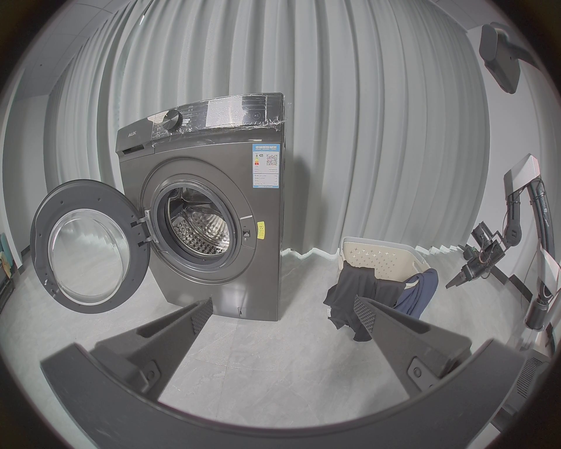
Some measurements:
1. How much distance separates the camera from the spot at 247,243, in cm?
46.0
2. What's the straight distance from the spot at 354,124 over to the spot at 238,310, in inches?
45.5
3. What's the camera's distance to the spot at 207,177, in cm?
38.9
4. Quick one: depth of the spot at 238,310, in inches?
23.4
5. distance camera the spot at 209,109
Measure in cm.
30.5
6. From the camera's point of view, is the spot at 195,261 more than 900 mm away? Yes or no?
No
